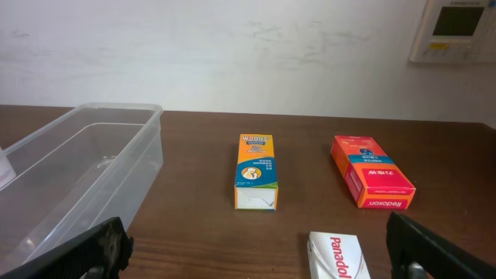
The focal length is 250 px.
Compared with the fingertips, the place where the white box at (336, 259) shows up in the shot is lower.
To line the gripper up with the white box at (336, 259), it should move 8.9 cm to the right and 14.0 cm down.
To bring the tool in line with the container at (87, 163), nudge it left.
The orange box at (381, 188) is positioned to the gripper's right.
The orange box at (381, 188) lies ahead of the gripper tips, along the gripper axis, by 19.9 cm.
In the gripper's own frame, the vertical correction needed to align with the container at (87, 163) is 13.2 cm down.
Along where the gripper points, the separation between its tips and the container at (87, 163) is 27.7 cm.
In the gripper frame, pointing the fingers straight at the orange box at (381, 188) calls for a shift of 17.6 cm to the right and 12.4 cm down.
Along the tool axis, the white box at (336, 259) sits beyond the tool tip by 10.4 cm.
